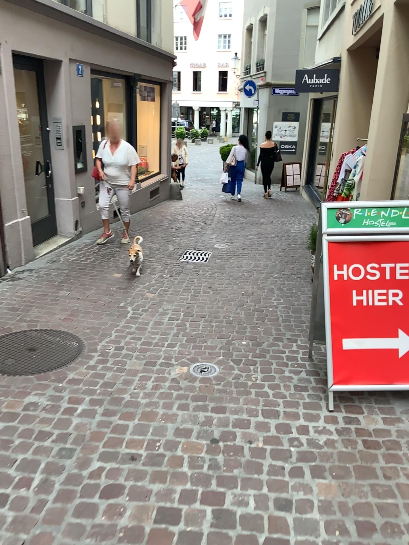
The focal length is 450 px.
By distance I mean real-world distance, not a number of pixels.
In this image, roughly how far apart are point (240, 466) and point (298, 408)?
61cm

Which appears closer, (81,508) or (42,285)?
(81,508)

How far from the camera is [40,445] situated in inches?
90.0

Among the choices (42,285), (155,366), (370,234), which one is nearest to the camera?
(370,234)

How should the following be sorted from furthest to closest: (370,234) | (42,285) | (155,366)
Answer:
(42,285)
(155,366)
(370,234)

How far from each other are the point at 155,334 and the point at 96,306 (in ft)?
2.60

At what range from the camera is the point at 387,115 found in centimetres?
430

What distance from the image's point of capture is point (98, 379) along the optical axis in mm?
2932

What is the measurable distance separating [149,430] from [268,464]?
662 mm

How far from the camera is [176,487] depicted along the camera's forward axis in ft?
6.61

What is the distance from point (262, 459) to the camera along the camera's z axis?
7.18ft

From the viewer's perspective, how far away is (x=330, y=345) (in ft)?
8.63

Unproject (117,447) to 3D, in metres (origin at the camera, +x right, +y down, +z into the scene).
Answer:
(-0.44, 0.91, 2.29)

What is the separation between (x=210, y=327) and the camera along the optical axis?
12.4 feet

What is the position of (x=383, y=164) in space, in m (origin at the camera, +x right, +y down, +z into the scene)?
(1.77, -1.01, 4.46)

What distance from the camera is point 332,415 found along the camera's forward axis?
2.54 metres

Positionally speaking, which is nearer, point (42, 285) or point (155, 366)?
point (155, 366)

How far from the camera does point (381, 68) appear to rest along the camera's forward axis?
14.1 feet

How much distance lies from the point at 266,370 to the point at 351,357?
634 mm

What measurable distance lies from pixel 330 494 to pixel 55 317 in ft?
8.78

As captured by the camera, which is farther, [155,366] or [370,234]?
[155,366]

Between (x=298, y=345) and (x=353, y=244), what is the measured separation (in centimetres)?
109

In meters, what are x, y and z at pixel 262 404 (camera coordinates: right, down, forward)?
(0.34, 0.81, 2.66)
